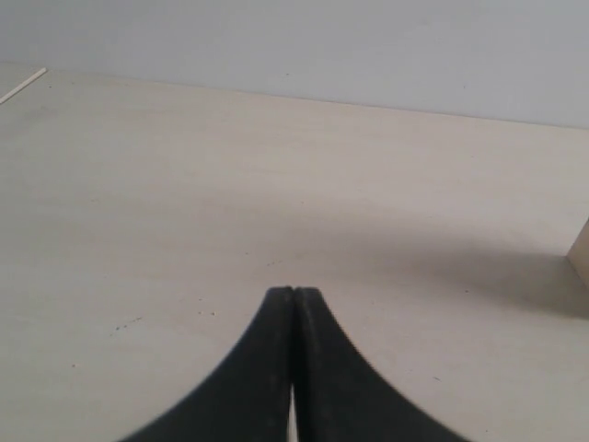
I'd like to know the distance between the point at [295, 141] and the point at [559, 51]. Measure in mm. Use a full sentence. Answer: The 3D distance between the point at [295, 141] and the point at [559, 51] comes to 377 millimetres.
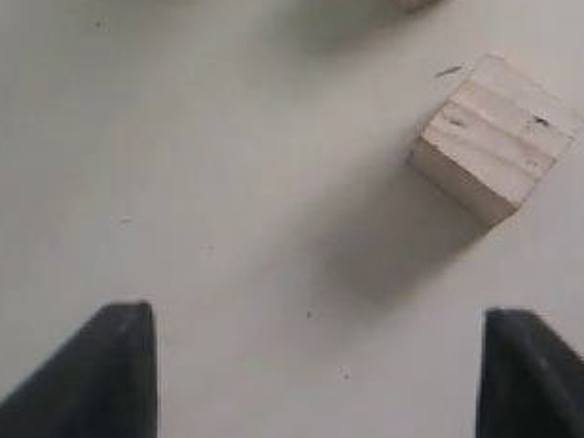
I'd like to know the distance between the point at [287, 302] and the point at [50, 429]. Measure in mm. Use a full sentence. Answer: The 3D distance between the point at [287, 302] and the point at [50, 429] comes to 329 millimetres.
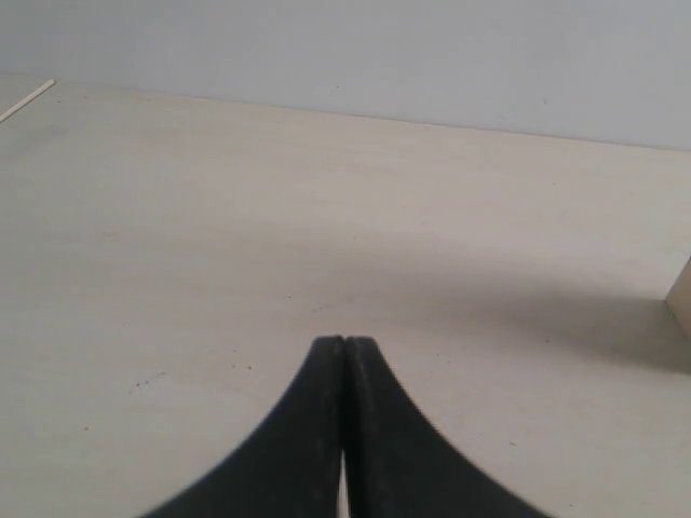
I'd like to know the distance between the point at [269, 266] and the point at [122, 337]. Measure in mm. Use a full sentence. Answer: The 3D distance between the point at [269, 266] and the point at [122, 337] comes to 116 millimetres.
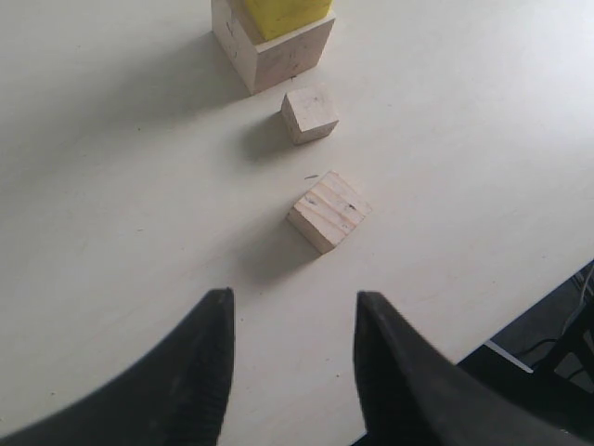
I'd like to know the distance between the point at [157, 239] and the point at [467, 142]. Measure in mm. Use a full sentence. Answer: The 3D distance between the point at [157, 239] and the point at [467, 142] comes to 321 millimetres.
